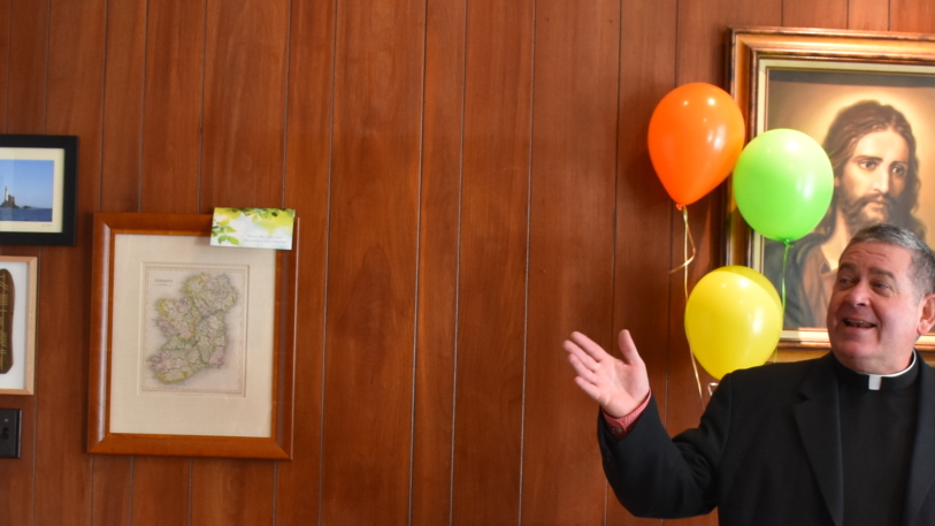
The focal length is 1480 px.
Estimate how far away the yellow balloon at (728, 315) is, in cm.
343.0
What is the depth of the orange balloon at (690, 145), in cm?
356.4
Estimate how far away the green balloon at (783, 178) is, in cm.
350.2
